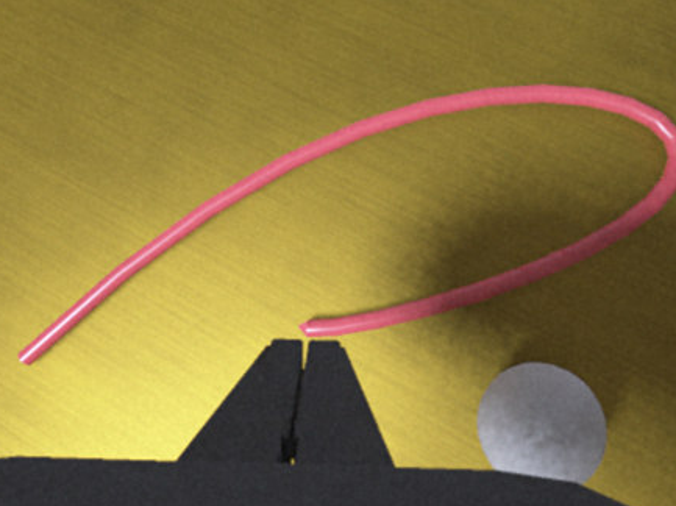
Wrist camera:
Q1. What distance is the spot at pixel (28, 338) from the camera at?
A: 39cm
B: 25cm
A1. B

Q2. Estimate how far from the lens the ball at (542, 424) is.
A: 11cm
B: 18cm
A2. B

Q3. I'm wondering how far the ball at (542, 424) is from the spot at pixel (634, 35).
A: 15cm
B: 24cm
C: 10cm
A3. A

Q4. Is the spot at pixel (258, 283) less than 10cm away from where the picture was taken?
A: Yes
B: No
A4. B

Q5. What's the camera's distance to the spot at pixel (531, 310)?
A: 41cm
B: 22cm
A5. B

